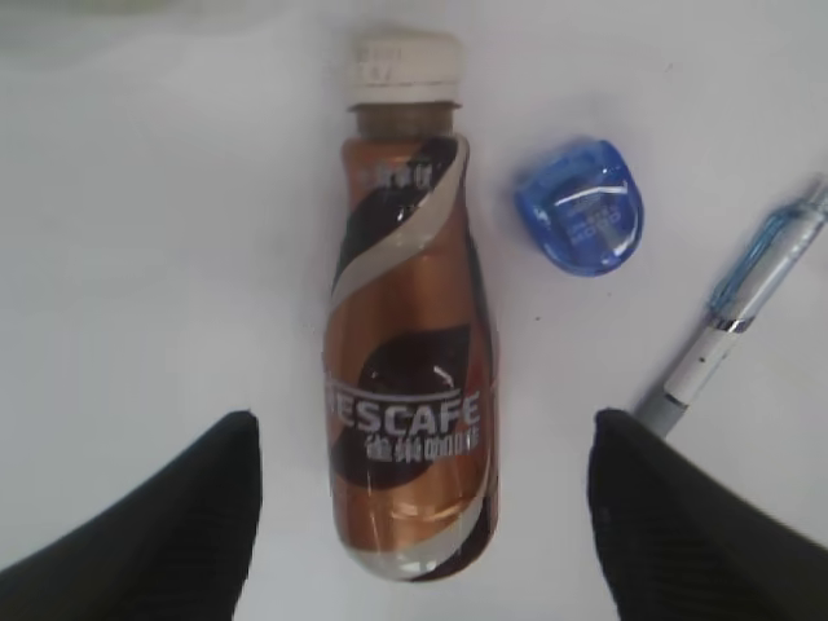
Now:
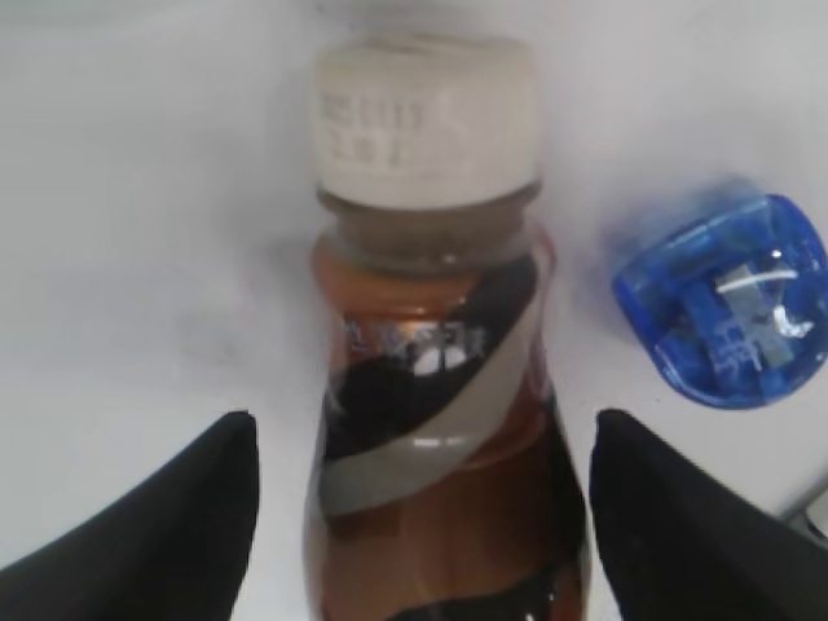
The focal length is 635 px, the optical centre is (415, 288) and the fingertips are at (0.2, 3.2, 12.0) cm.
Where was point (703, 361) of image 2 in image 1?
[564, 238]
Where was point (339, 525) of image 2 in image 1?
[354, 296]
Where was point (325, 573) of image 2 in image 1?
[344, 327]
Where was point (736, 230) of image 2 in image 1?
[582, 158]
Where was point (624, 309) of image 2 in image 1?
[520, 211]
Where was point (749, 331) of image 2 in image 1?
[589, 216]
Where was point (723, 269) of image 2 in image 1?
[576, 182]
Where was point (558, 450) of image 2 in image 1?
[475, 267]
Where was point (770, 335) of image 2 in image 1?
[602, 219]
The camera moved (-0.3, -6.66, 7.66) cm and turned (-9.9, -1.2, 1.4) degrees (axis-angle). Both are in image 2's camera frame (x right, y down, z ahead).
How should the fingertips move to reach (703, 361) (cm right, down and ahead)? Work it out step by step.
Same point in image 1: (564, 238)
Lens distortion: small
With the camera's turn undone = (564, 238) rotated by (9.9, 1.2, -1.4) degrees = (580, 120)
Parallax in y = 120 - 361 = -241 px
Pixels from centre = 120 - 288 = -168 px
Depth = (focal length * move down - pixels from centre * move ahead) / parallax = (635 * (-6.66) - (-168) * 7.66) / (-241) = (-4229.1 - (-1286.88)) / (-241) = -2942.22 / (-241) = 12.2 cm
Right of the camera = (x - centre x) * depth / focal length = (703 - 415) * 12.2 / 635 = 5.5 cm
Down from the camera = (y - centre y) * depth / focal length = (361 - 288) * 12.2 / 635 = 1.4 cm
From the fingertips = (right, down, depth) - fingertips = (5.5, 1.4, 12.2) - (0.2, 3.2, 12.0) = (5.3, -1.8, 0.2) cm
Would closing now pinch that exact spot? no
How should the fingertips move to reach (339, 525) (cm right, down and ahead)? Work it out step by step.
Same point in image 1: (354, 296)
Lens distortion: small
With the camera's turn undone = (354, 296) rotated by (9.9, 1.2, -1.4) degrees = (366, 187)
Parallax in y = 187 - 525 = -338 px
Pixels from centre = 187 - 288 = -101 px
Depth = (focal length * move down - pixels from centre * move ahead) / parallax = (635 * (-6.66) - (-101) * 7.66) / (-338) = (-4229.1 - (-773.66)) / (-338) = -3455.44 / (-338) = 10.2 cm
Right of the camera = (x - centre x) * depth / focal length = (339 - 415) * 10.2 / 635 = -1.2 cm
Down from the camera = (y - centre y) * depth / focal length = (525 - 288) * 10.2 / 635 = 3.8 cm
From the fingertips = (right, down, depth) - fingertips = (-1.2, 3.8, 10.2) - (0.2, 3.2, 12.0) = (-1.4, 0.6, -1.8) cm
Would closing now pinch that exact spot? yes
